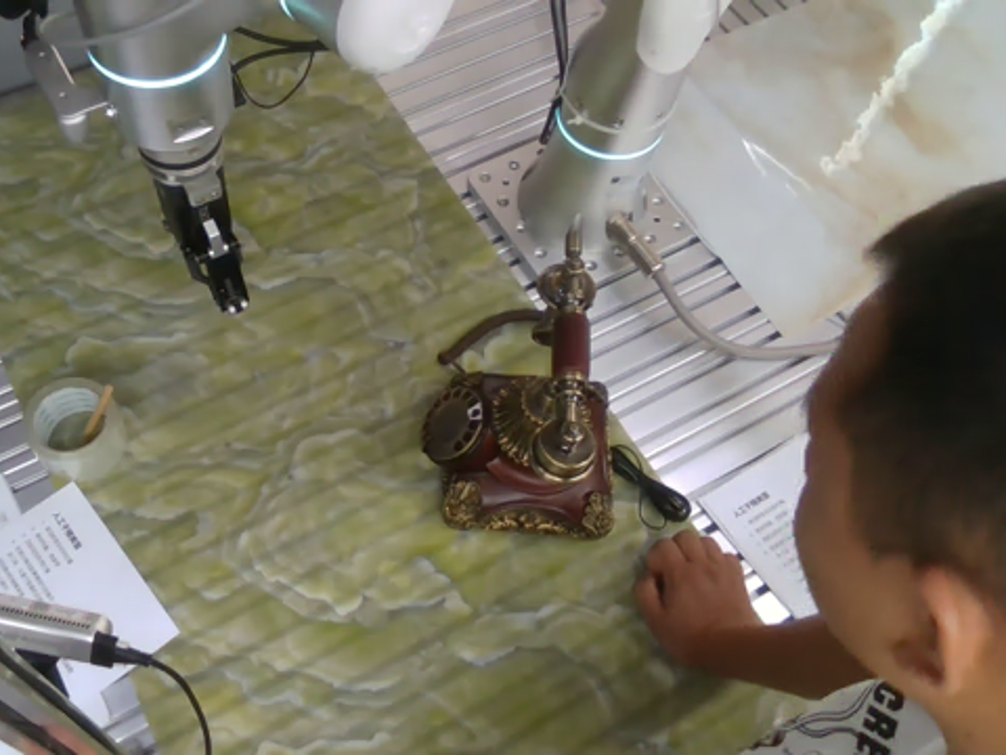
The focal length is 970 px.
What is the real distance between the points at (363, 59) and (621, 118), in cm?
47.9
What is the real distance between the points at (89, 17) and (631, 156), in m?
0.654
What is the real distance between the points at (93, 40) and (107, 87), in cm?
4.6
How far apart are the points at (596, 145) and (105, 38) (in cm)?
60.4
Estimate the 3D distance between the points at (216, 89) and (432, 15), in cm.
17.4
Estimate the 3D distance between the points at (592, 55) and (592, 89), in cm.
3.6
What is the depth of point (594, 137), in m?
1.069
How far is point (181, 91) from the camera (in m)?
0.699
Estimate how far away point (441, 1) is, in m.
0.647
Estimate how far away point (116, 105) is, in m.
0.719
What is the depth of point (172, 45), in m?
0.657
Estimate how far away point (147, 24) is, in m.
0.636
